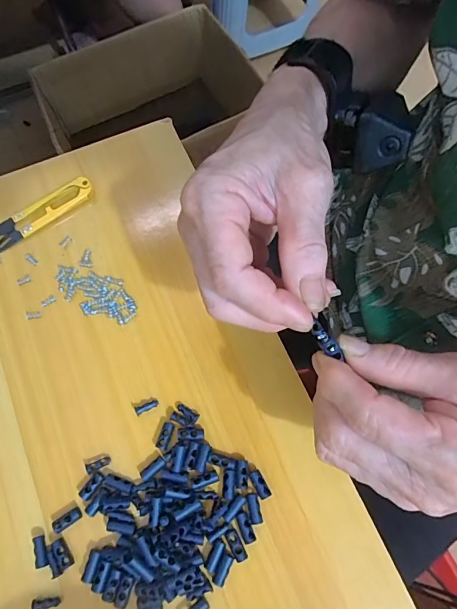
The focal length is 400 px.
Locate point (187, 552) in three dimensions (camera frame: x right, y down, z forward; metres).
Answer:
(-0.025, 0.154, 0.232)

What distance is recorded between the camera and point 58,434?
0.867 feet

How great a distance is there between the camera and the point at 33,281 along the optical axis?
0.31 metres

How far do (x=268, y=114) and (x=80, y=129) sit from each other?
2.444 ft

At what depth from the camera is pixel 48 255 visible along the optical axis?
31.7cm

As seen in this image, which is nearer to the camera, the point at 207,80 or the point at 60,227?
the point at 60,227

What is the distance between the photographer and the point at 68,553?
0.23 meters

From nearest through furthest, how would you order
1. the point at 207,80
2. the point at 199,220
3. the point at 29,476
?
the point at 199,220, the point at 29,476, the point at 207,80

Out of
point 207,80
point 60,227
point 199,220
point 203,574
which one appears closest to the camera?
point 199,220

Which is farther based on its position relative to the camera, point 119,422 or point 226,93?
point 226,93

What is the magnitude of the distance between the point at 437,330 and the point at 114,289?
0.24 meters

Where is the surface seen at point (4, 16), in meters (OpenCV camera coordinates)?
(-0.555, -0.706, 1.011)

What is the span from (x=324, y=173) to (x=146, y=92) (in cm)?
78.4

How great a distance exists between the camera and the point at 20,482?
0.837 ft

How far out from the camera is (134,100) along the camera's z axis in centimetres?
84.2

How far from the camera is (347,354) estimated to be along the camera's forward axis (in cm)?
19.8

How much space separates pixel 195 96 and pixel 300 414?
0.82 metres

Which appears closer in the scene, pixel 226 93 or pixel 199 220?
pixel 199 220

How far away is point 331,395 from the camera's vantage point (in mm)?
185

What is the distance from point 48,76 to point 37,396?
0.68m

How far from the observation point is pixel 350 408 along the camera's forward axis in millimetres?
175

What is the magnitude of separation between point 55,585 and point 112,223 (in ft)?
0.87

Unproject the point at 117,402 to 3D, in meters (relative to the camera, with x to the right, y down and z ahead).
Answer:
(-0.080, 0.071, 0.274)
